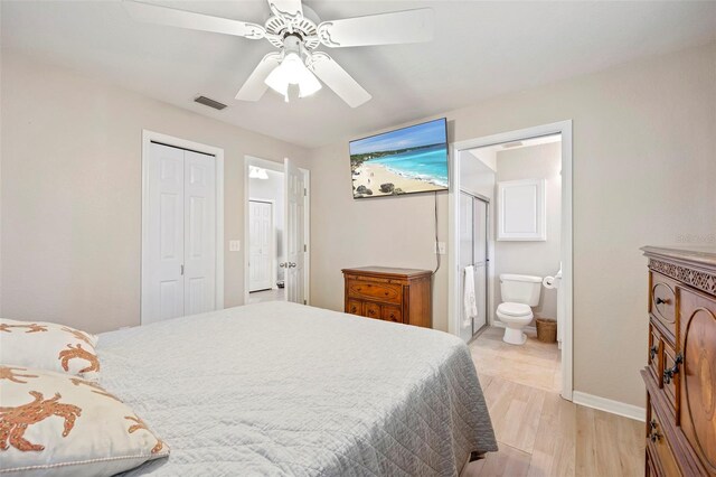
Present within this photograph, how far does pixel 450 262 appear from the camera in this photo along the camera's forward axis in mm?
2891

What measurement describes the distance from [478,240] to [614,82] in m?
2.01

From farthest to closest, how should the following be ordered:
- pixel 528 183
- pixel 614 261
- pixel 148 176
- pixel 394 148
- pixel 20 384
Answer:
pixel 528 183 > pixel 394 148 > pixel 148 176 > pixel 614 261 > pixel 20 384

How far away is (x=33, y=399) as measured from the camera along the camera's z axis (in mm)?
603

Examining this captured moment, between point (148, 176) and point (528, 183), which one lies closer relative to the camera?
point (148, 176)

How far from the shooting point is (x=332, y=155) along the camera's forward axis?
3807 mm

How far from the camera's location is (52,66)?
2.10 meters

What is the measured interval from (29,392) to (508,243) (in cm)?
449

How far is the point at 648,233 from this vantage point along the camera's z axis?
6.54 ft

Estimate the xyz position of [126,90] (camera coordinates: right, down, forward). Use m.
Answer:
(-1.92, -1.23, 2.44)

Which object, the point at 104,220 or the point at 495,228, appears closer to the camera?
the point at 104,220

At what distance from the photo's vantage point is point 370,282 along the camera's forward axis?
2930mm

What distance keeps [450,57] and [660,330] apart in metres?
1.87

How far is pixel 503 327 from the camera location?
13.2ft

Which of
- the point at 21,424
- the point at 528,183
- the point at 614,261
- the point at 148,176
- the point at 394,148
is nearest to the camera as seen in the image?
the point at 21,424

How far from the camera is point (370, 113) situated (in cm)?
293

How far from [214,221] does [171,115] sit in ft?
3.41

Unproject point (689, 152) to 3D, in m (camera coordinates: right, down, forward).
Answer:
(2.12, -0.55, 1.88)

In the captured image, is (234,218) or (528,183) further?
(528,183)

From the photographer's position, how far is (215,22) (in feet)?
4.45

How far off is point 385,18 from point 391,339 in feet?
4.80

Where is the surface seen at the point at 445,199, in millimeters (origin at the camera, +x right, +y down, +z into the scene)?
(873, -384, 2922)

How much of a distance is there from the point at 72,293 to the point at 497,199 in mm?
4660
